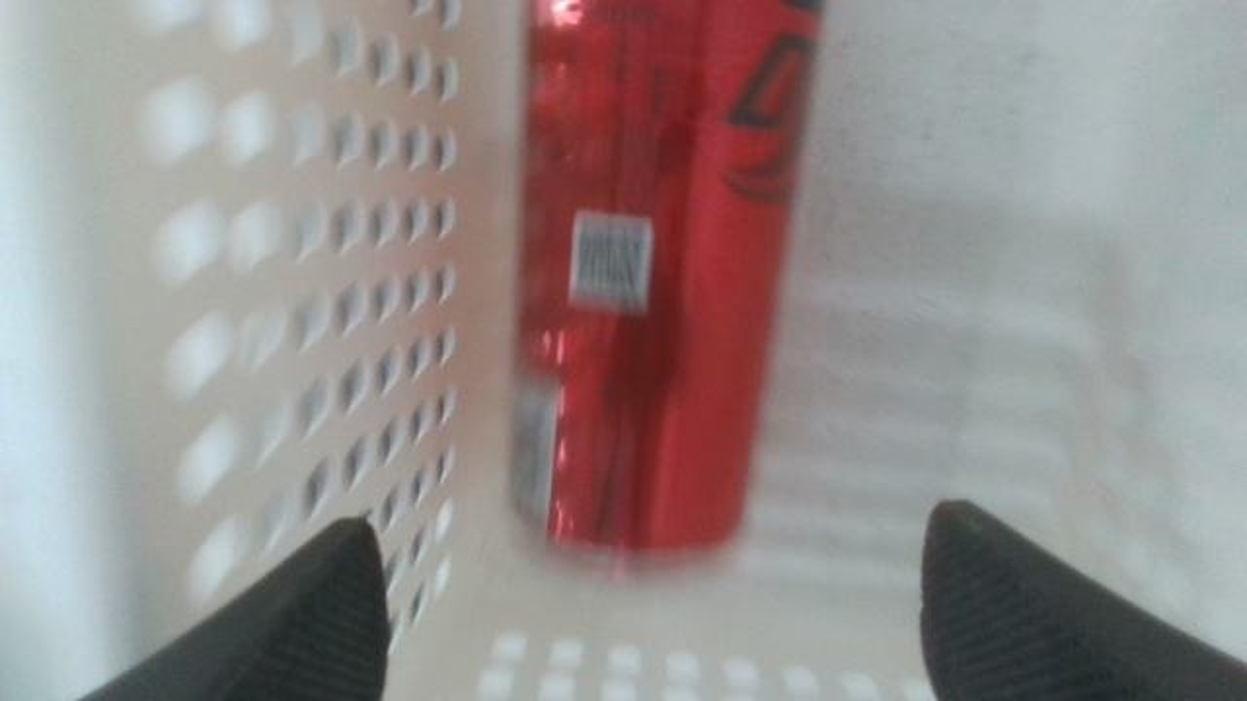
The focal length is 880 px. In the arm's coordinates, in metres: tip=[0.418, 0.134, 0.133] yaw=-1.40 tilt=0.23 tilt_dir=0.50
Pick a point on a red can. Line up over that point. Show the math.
Red can: pixel (653, 273)
Going straight down, the gripper lands at: (674, 424)
Gap right in the image ≈ -0.003 m
Gap up in the image ≈ 0.034 m
Image right, in the arm's axes = (cos(yaw), sin(yaw)) = (cos(-1.40), sin(-1.40)) = (0.170, -0.985)
Image up, in the arm's axes = (-sin(yaw), cos(yaw)) = (0.985, 0.170)
Move = gap right × image right + gap up × image up = -0.003 × (0.170, -0.985) + 0.034 × (0.985, 0.170) = (0.033, 0.009) m
Goal = tip + move = (0.418, 0.134) + (0.033, 0.009) = (0.451, 0.143) m
Length of the move = √(0.033² + 0.009²) = 0.034 m
Lined up before the move (within 0.02 m)? 0.034 ≥ 0.02, so no
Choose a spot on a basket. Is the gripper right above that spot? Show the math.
Basket: pixel (293, 293)
Going straight down, the gripper lands at: (674, 424)
Gap right in the image ≈ -0.064 m
Gap up in the image ≈ 0.036 m
Image right, in the arm's axes = (cos(yaw), sin(yaw)) = (cos(-1.40), sin(-1.40)) = (0.170, -0.985)
Image up, in the arm's axes = (-sin(yaw), cos(yaw)) = (0.985, 0.170)
Move = gap right × image right + gap up × image up = -0.064 × (0.170, -0.985) + 0.036 × (0.985, 0.170) = (0.025, 0.069) m
Goal = tip + move = (0.418, 0.134) + (0.025, 0.069) = (0.443, 0.203) m
Length of the move = √(0.025² + 0.069²) = 0.073 m
Lined up (within 0.02 m)? 0.073 ≥ 0.02, so no
